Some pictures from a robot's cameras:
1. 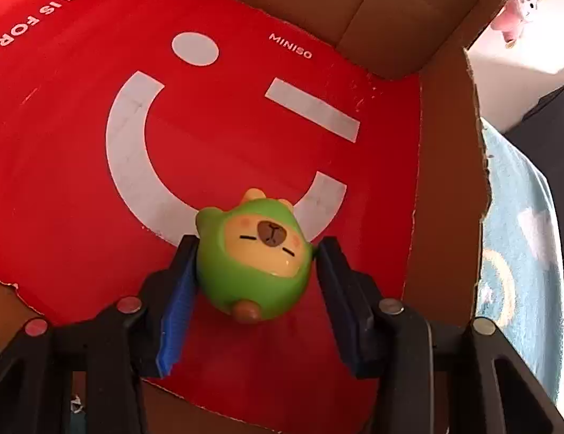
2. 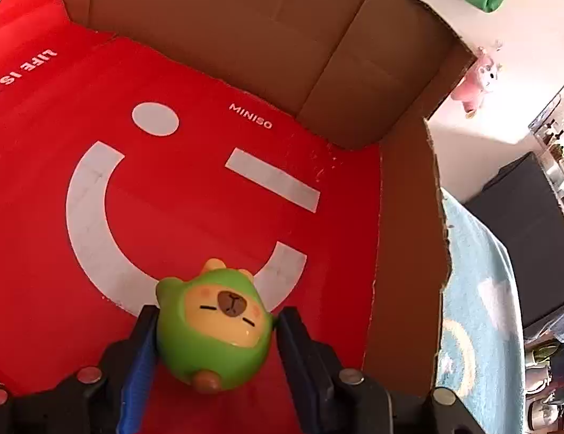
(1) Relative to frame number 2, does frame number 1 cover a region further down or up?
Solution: Down.
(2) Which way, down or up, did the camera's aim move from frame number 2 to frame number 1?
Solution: Down.
